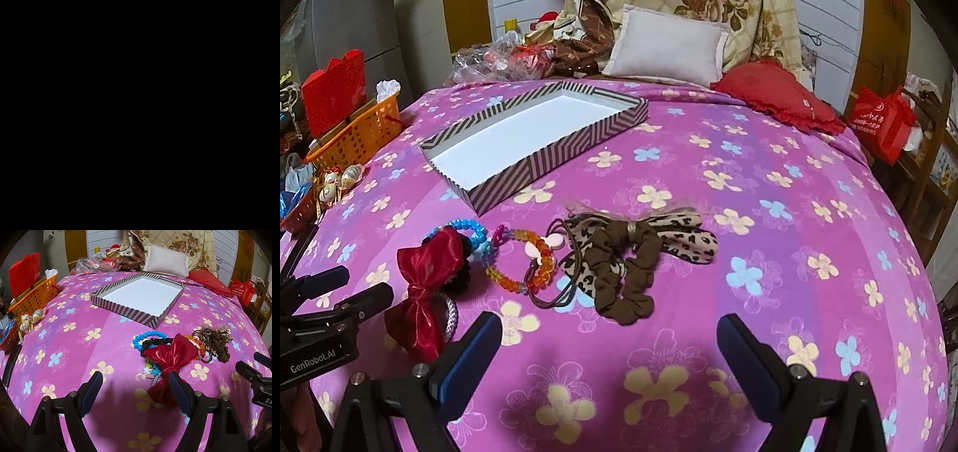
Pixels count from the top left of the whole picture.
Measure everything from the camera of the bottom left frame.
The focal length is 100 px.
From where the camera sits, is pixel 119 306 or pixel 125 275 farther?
pixel 125 275

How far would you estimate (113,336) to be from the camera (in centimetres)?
21.9

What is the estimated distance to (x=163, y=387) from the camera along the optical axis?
12.8 cm

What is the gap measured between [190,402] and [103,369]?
147mm

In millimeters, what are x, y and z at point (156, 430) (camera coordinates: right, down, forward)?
(30, 123, 112)

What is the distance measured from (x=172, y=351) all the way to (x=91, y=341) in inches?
6.40

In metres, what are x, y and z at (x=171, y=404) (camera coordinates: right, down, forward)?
(0.050, 0.084, 0.125)

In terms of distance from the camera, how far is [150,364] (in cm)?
17.5

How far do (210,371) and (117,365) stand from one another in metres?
0.185

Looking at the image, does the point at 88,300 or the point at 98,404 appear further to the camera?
the point at 88,300

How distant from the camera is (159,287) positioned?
0.400 meters

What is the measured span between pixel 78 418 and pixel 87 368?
13.5 centimetres

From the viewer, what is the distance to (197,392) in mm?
70

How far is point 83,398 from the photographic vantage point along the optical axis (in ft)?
0.218

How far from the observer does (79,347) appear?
199 millimetres

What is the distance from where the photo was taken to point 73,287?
43.3 cm

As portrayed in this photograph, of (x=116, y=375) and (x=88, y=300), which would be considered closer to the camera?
(x=116, y=375)

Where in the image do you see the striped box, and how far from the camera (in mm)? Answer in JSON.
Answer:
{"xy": [124, 310], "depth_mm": 239}
